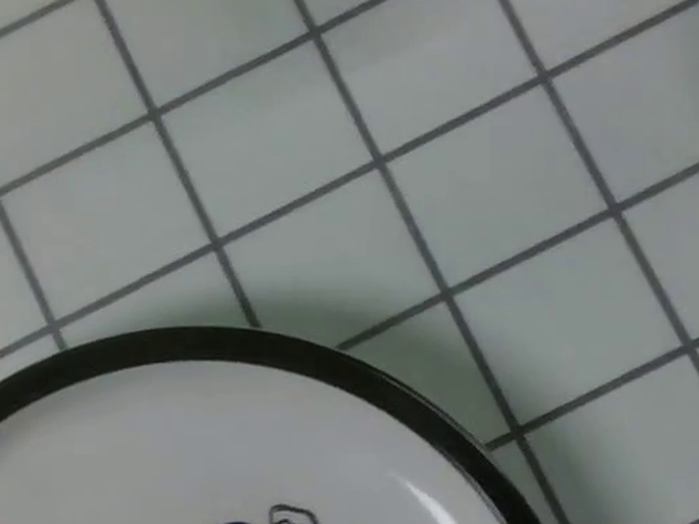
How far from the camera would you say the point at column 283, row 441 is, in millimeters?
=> Its depth is about 300 millimeters.
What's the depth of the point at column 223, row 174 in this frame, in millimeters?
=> Somewhere near 325 millimeters.
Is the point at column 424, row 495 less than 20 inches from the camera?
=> Yes
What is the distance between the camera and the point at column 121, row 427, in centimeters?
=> The camera is 30.1 centimeters from the point at column 121, row 427.
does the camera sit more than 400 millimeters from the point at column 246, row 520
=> No
